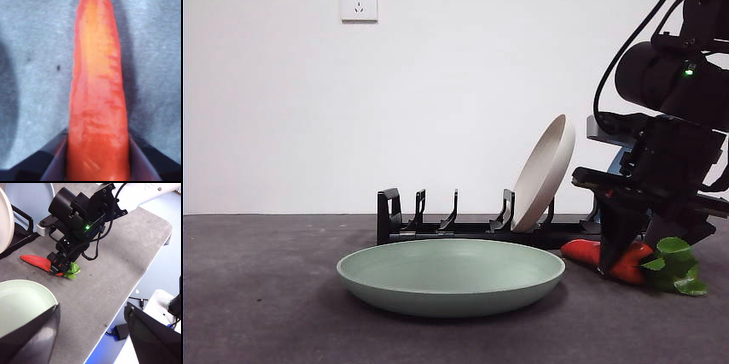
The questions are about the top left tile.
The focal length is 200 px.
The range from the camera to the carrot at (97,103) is 102 millimetres.
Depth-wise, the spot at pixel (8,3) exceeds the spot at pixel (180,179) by 87 millimetres.
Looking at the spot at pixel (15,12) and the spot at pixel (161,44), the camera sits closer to the spot at pixel (161,44).
